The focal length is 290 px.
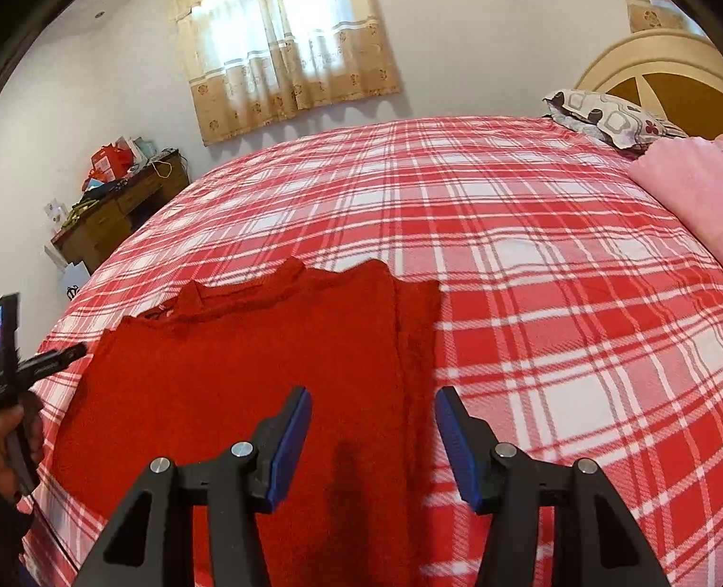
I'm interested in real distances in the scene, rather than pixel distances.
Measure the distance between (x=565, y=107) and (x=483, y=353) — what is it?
3.574 ft

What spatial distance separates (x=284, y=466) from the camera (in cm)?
7.3

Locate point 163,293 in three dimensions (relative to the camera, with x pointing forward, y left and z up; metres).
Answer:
(0.351, 0.283, 0.006)

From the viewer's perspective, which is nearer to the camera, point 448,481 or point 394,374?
point 448,481

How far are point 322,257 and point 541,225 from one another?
253mm

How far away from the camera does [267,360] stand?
21.4cm

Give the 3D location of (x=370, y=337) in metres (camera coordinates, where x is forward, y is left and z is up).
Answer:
(0.208, -0.007, -0.031)

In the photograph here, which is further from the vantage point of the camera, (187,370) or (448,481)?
(187,370)

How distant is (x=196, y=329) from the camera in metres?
0.266

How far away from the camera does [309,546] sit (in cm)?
10.5

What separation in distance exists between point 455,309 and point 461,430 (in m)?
0.147

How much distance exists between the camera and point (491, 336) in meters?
0.192

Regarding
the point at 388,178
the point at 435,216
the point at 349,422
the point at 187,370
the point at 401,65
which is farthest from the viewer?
the point at 401,65

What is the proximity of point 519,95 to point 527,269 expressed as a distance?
1994mm

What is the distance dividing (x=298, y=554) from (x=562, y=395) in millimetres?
178

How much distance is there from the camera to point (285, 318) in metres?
0.247

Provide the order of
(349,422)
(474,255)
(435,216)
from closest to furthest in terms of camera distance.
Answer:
(349,422)
(474,255)
(435,216)

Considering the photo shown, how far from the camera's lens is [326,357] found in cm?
20.3

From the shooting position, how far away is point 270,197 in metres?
0.537

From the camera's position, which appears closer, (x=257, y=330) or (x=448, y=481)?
(x=448, y=481)

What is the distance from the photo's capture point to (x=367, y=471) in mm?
133

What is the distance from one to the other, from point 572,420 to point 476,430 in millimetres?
105

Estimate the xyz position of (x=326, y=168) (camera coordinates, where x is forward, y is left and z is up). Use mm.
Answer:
(608, 78, 278)
